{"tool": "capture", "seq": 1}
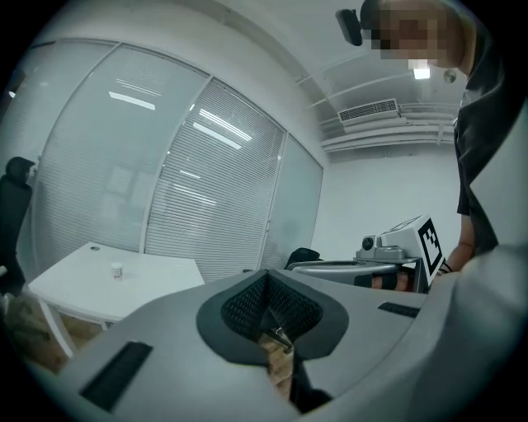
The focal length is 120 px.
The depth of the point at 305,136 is 1.6 m.
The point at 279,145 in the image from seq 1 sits 1.4 m from the camera.
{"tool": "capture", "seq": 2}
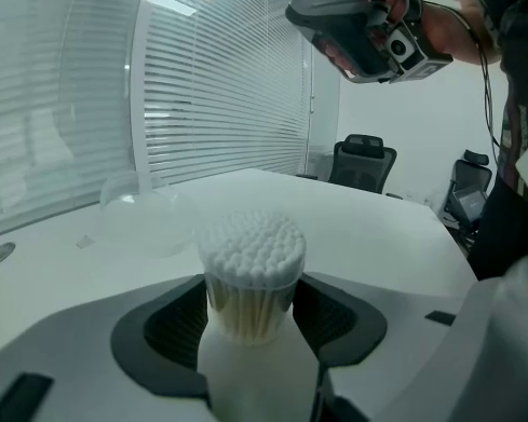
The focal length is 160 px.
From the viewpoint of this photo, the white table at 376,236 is 0.2 m away.
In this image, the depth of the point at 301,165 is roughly 1.1 m.
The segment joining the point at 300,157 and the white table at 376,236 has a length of 0.9 m.
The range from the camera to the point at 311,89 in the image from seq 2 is 0.9 m.
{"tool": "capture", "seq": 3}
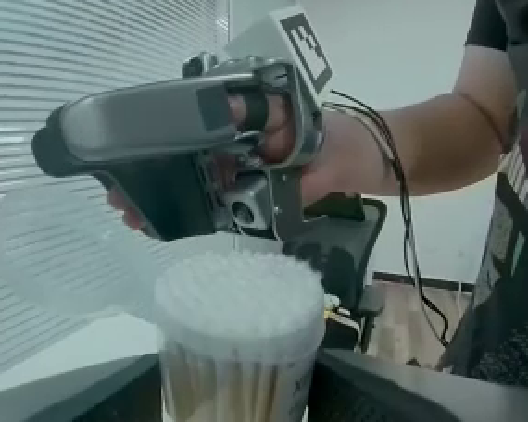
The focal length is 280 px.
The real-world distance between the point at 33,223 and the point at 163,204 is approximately 0.5 m.
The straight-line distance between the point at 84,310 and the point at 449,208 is 2.4 m.
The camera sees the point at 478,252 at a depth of 2.0 m.
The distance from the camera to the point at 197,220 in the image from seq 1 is 0.9 m.
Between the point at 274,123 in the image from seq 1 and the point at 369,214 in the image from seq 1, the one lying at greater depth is the point at 369,214 in the image from seq 1.
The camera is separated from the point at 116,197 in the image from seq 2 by 0.3 m.
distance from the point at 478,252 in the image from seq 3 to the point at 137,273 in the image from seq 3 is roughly 2.5 m
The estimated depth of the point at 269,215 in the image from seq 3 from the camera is 0.2 m.
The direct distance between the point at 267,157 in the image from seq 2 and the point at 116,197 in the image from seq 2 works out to 0.6 m.
